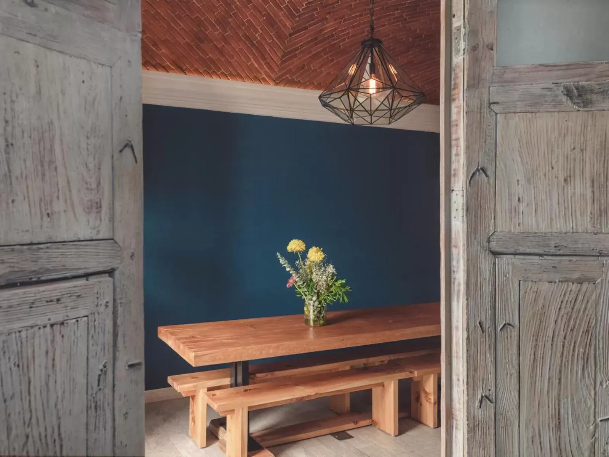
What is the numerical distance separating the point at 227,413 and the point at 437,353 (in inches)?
64.3

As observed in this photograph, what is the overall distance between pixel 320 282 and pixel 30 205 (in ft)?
7.62

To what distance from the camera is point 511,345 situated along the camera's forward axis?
169 centimetres

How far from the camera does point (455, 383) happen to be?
1.76 metres

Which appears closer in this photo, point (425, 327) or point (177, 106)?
point (425, 327)

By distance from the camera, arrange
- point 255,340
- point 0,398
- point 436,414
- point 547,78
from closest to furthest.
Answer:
point 0,398
point 547,78
point 255,340
point 436,414

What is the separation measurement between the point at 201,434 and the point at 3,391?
2.29 meters

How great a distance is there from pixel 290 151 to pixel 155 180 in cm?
122

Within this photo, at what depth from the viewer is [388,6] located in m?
4.06

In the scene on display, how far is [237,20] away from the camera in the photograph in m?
3.82

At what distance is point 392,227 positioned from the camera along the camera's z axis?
17.0ft

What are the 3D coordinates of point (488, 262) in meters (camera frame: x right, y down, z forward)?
(0.60, 0.11, 1.69)

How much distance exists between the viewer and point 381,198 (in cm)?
512

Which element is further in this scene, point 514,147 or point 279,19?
point 279,19

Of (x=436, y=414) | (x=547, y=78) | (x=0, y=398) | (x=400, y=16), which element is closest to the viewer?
(x=0, y=398)

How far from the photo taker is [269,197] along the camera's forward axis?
445cm

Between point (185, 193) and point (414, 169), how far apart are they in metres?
2.45

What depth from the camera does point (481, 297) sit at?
1.69 metres

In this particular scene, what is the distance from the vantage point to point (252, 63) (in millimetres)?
4192

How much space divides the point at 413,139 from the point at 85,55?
438 cm

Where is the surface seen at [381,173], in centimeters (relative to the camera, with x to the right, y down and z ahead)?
(76, -54, 512)

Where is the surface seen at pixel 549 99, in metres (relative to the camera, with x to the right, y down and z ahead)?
(0.77, -0.41, 1.65)

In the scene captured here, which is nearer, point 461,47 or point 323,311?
point 461,47
